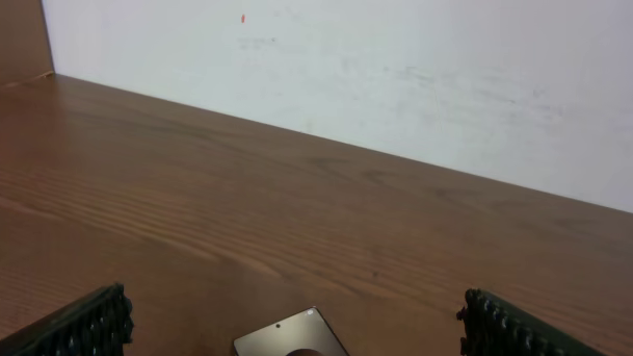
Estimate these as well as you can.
Q1. Give me the depth of the phone at [294, 347]. Report lengths in inches.
A1. about 10in

Q2. Up or down in my own frame, to aim at the phone at [294, 347]?
A2. down

